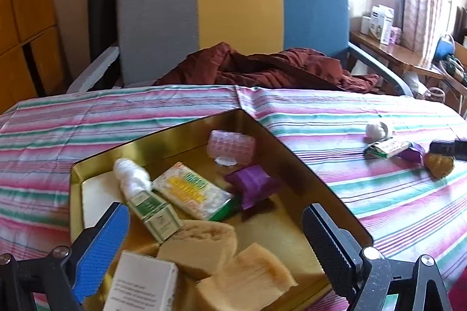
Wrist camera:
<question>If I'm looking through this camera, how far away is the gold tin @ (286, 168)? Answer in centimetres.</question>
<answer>29.3cm</answer>
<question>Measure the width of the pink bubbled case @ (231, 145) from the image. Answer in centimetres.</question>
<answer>4.4cm</answer>
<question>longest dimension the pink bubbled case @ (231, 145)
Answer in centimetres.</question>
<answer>6.8cm</answer>
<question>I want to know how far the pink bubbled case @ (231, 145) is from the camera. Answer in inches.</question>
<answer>12.6in</answer>
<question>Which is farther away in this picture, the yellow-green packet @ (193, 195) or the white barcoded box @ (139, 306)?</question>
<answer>The yellow-green packet</answer>
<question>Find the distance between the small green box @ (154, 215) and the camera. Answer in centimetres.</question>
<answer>20.9cm</answer>
